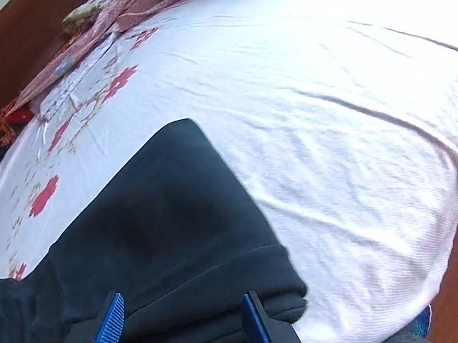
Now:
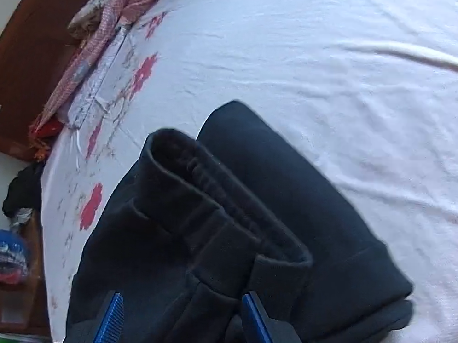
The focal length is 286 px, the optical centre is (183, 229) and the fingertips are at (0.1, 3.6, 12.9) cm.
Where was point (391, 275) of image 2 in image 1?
[286, 272]
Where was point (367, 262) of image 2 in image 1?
[265, 259]
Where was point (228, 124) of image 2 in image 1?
[176, 137]
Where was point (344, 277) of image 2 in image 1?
[242, 268]
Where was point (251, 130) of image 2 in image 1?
[195, 146]
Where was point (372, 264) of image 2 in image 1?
[270, 261]
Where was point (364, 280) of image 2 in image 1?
[260, 273]
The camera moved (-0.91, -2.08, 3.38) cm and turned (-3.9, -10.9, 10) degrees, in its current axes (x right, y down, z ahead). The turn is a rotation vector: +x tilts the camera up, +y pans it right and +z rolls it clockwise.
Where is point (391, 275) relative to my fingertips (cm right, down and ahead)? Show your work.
Match in image 1: (286, 272)
Lens distortion: too large to triangulate
Depth by eye ≈ 11.1 cm
Right of the camera ≈ 10.2 cm
Down from the camera ≈ 2.2 cm
From the fingertips = (right, down, depth) - fingertips = (10.2, 2.2, 11.1) - (0.1, 3.6, 12.9) = (10.1, -1.4, -1.8) cm
Between the fingers? no
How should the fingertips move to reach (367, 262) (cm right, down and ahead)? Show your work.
Match in image 1: (265, 259)
Lens distortion: too large to triangulate
Depth by eye ≈ 11.9 cm
Right of the camera ≈ 9.1 cm
Down from the camera ≈ 1.6 cm
From the fingertips = (right, down, depth) - fingertips = (9.1, 1.6, 11.9) - (0.1, 3.6, 12.9) = (9.0, -2.0, -1.0) cm
Between the fingers? no
